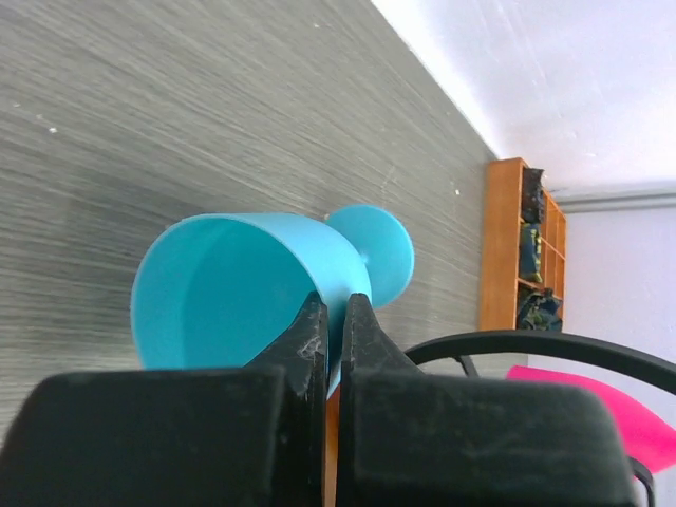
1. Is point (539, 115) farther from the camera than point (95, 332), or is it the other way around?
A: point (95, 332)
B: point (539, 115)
B
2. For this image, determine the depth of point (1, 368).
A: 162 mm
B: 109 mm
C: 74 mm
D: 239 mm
A
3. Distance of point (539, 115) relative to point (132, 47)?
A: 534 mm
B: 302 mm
A
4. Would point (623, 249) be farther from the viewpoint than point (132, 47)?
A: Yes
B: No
A
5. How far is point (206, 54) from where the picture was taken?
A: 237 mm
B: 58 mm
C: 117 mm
A
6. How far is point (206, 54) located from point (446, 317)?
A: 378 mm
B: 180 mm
A
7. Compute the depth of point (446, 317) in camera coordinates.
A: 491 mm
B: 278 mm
A
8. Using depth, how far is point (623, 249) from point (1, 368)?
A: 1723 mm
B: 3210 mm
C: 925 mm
C
